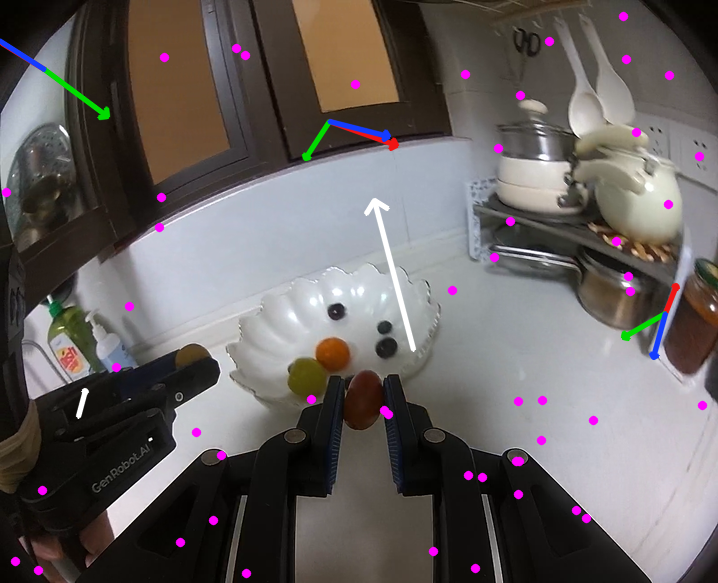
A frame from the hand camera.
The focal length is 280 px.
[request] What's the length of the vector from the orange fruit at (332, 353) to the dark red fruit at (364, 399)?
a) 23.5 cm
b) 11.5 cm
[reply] a)
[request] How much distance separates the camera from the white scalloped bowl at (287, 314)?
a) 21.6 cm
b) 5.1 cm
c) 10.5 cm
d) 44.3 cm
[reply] d)
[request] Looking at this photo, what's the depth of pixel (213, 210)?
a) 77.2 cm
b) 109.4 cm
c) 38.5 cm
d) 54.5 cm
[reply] c)
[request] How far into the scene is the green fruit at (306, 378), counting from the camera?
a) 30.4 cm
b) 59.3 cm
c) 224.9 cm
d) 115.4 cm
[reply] a)
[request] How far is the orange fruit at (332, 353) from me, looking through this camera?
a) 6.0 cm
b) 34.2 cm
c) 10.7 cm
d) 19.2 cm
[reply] b)
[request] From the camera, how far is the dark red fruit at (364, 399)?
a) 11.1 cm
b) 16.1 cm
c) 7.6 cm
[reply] a)
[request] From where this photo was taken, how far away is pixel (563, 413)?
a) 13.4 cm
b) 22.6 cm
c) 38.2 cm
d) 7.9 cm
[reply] b)
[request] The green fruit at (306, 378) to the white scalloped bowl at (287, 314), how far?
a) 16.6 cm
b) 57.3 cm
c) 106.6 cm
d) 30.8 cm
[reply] a)
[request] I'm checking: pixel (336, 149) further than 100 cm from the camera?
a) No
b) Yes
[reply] a)
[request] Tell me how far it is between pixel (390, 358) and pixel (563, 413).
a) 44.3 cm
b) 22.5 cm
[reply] b)
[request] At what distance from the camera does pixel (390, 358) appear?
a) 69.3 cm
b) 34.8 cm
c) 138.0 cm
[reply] b)
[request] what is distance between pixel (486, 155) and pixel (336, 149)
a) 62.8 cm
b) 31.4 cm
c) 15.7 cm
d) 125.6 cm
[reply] b)
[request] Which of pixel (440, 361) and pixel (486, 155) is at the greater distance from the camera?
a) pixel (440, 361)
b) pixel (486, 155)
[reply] b)
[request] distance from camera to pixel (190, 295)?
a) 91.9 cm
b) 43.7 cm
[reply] b)
